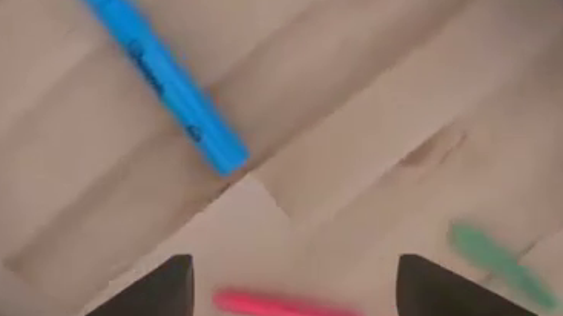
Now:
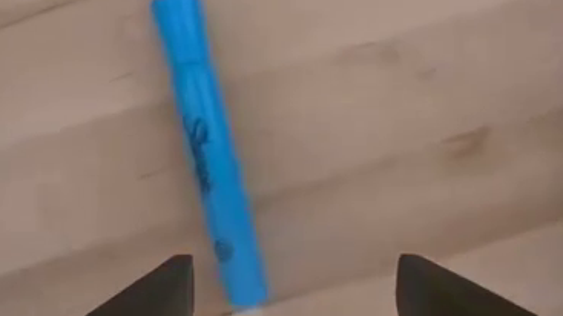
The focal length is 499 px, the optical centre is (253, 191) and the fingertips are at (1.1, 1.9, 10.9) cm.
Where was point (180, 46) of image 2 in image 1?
out of view
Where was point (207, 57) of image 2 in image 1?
out of view
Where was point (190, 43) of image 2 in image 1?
out of view
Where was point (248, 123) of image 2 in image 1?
[176, 29]
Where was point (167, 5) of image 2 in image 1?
out of view
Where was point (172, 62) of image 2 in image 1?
[93, 5]
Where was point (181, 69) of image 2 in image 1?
[103, 8]
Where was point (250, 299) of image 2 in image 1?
[235, 165]
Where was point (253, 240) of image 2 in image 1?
[218, 116]
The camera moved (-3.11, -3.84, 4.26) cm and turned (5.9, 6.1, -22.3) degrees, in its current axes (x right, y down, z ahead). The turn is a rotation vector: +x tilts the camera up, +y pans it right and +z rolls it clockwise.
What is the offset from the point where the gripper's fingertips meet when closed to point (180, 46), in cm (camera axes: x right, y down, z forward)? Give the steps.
Match in image 1: out of view, so can't triangulate
Estimated depth ≈ 17.0 cm
Right of the camera = (x - centre x) · depth / focal length = (180 - 253) · 17.0 / 499 = -2.5 cm
Down from the camera = (y - centre y) · depth / focal length = (46 - 191) · 17.0 / 499 = -4.9 cm
From the fingertips = (right, down, depth) - fingertips = (-2.5, -4.9, 17.0) - (1.1, 1.9, 10.9) = (-3.6, -6.8, 6.1) cm
Between the fingers? no
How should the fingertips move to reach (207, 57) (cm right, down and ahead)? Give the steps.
Match in image 1: out of view, so can't triangulate
Estimated depth ≈ 17.4 cm
Right of the camera = (x - centre x) · depth / focal length = (207 - 253) · 17.4 / 499 = -1.6 cm
Down from the camera = (y - centre y) · depth / focal length = (57 - 191) · 17.4 / 499 = -4.7 cm
From the fingertips = (right, down, depth) - fingertips = (-1.6, -4.7, 17.4) - (1.1, 1.9, 10.9) = (-2.7, -6.6, 6.5) cm
Between the fingers? no
